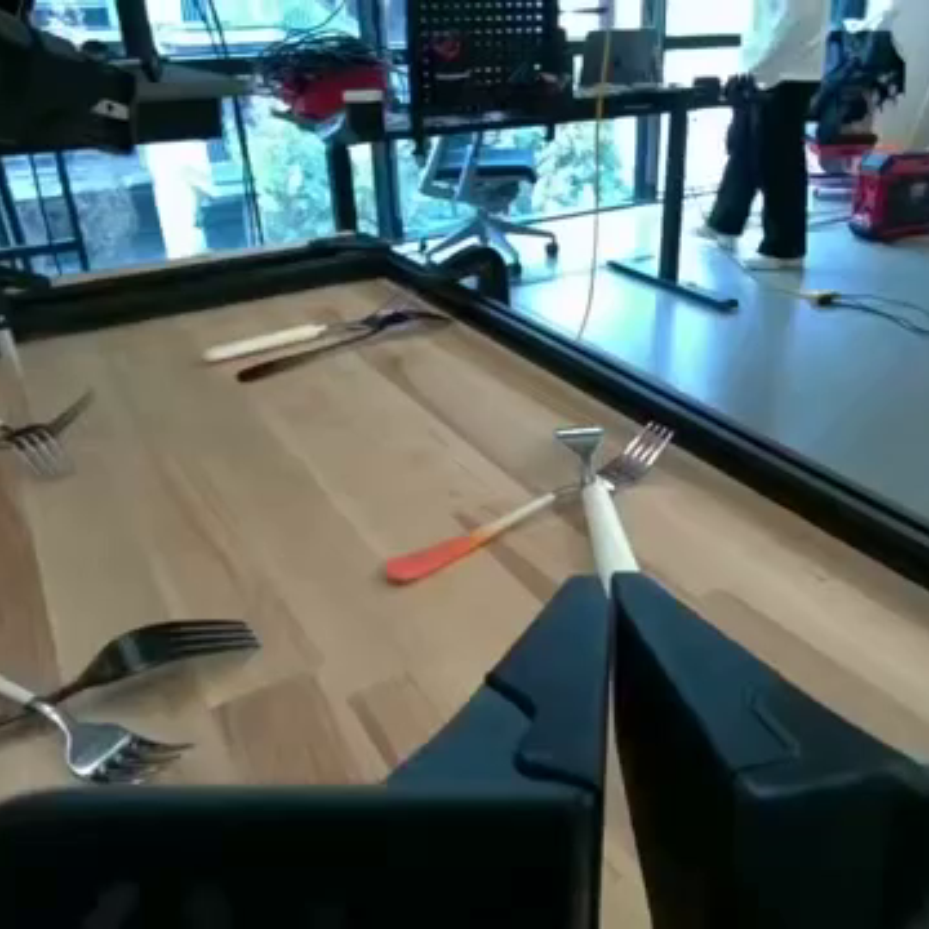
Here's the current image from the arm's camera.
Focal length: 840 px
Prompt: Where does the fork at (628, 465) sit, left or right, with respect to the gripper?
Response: right

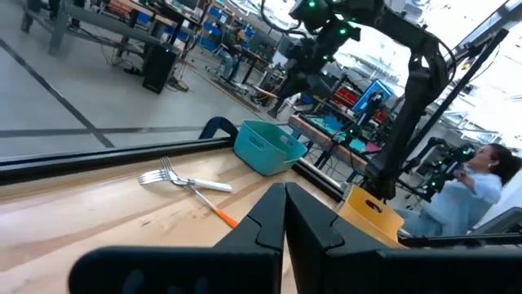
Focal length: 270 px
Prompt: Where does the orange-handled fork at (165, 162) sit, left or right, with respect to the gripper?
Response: left

